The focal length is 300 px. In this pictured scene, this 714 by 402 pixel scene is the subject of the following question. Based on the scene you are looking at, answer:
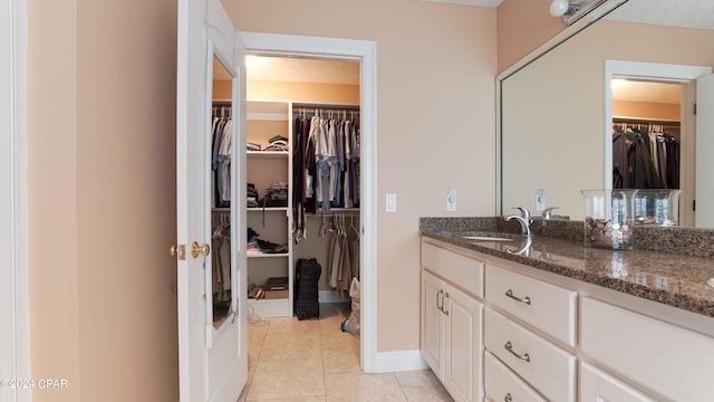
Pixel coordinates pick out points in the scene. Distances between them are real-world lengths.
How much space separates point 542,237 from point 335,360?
1.56 m

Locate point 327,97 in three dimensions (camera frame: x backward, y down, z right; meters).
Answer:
(-3.29, -1.14, -0.33)

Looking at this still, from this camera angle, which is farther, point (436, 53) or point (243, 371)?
point (436, 53)

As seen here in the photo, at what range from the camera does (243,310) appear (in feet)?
5.74

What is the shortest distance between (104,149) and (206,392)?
1.01 metres

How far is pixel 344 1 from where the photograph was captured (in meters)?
1.93

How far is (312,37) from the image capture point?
188 cm

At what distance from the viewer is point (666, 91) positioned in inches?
46.0

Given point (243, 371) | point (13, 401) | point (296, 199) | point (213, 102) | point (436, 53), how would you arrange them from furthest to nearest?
point (296, 199), point (436, 53), point (243, 371), point (213, 102), point (13, 401)

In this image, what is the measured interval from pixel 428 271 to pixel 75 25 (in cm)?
186

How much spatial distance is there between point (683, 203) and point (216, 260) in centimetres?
191

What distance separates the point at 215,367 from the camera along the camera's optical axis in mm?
1328

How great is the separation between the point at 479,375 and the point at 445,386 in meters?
0.40

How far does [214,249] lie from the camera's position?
1.33 meters

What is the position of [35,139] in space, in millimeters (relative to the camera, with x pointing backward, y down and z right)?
(-782, -162, -841)

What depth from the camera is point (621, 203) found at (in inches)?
51.8

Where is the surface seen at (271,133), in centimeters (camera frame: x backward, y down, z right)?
(-334, -75, -95)

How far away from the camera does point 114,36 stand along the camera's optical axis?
101cm

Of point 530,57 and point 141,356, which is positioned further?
point 530,57

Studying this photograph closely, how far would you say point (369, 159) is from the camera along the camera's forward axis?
76.2 inches

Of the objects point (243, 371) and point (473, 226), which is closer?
point (243, 371)

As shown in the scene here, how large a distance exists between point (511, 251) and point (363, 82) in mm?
1377

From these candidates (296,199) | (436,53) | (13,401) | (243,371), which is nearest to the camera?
(13,401)
